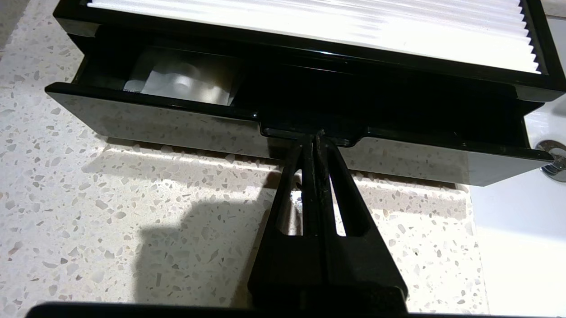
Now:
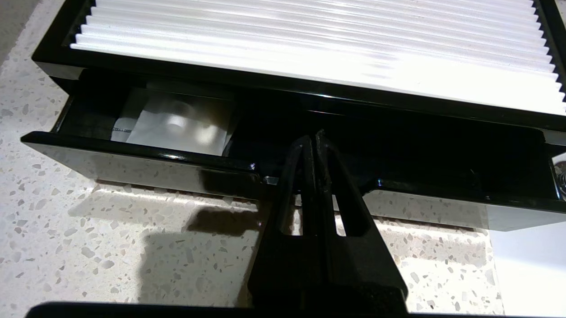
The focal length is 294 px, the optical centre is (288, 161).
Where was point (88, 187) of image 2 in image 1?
[99, 147]
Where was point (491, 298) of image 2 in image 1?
[469, 247]
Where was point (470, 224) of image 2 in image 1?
[452, 180]
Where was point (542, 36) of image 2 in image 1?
[519, 4]
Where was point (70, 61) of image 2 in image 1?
[88, 18]
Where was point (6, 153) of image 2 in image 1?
[21, 115]
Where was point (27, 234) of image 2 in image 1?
[44, 188]
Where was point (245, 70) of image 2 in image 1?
[248, 29]
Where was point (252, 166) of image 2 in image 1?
[254, 115]
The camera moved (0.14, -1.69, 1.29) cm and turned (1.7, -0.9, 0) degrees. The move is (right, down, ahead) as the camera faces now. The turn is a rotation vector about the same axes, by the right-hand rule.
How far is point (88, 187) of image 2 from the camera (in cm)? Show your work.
Same point in image 1: (99, 147)
Lens distortion: small
With the camera's turn undone = (99, 147) rotated by (-1.7, 0.9, 0) degrees = (106, 156)
Shift in y = 156 - 187 = -31 px
Pixels from centre = 156 - 161 = -5 px
Depth = (focal length · move down - pixels from centre · move ahead) / shift = (294 · (-1.69) - (-5) · 1.29) / (-31) = (-496.86 - (-6.45)) / (-31) = -490.41 / (-31) = 15.8 cm
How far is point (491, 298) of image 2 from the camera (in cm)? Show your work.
Same point in image 1: (469, 247)
Lens distortion: small
With the camera's turn undone = (469, 247) rotated by (-1.7, 0.9, 0) degrees = (477, 257)
Shift in y = 257 - 298 = -41 px
Pixels from centre = 257 - 161 = 96 px
Depth = (focal length · move down - pixels from centre · move ahead) / shift = (294 · (-1.69) - 96 · 1.29) / (-41) = (-496.86 - 123.84) / (-41) = -620.7 / (-41) = 15.1 cm
